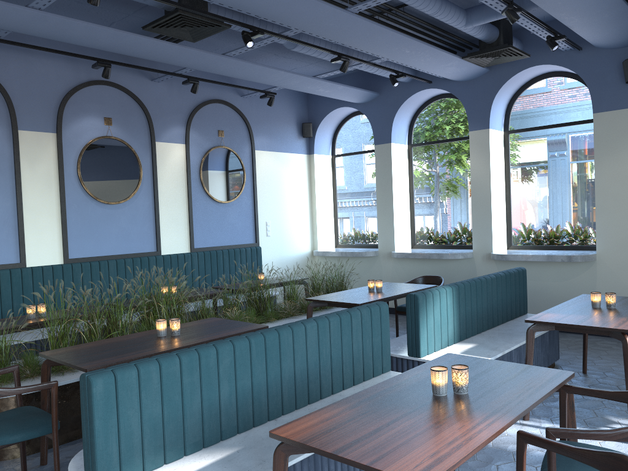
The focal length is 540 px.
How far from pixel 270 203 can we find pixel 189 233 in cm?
165

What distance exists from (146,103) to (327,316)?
4.98 m

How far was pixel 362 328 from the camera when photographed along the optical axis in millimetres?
3670

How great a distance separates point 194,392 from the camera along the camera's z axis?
2.66 metres

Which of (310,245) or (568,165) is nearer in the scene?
(568,165)

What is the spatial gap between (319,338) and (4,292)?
4.20m

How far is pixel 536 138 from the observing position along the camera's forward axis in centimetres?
745

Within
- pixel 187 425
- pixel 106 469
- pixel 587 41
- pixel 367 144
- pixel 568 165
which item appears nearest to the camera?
pixel 106 469

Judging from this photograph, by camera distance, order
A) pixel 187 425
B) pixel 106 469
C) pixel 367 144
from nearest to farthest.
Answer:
pixel 106 469 < pixel 187 425 < pixel 367 144

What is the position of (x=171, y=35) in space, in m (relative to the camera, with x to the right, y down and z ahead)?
(-1.43, -2.00, 5.44)

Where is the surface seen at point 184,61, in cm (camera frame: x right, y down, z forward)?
(-145, -195, 611)

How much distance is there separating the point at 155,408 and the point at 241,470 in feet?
1.59

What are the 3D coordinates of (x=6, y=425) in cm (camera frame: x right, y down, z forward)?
(-173, 107, 305)

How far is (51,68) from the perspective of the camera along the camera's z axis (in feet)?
20.7

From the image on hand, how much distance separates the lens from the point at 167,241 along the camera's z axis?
744cm

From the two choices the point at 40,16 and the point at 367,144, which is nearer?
the point at 40,16

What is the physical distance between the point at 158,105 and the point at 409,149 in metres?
3.93

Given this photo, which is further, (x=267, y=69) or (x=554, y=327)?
(x=267, y=69)

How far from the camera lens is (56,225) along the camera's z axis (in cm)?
634

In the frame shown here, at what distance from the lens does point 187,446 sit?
2.63 meters

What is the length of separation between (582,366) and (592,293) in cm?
110

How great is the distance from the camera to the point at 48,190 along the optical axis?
628cm

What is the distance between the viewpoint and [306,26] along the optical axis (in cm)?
512
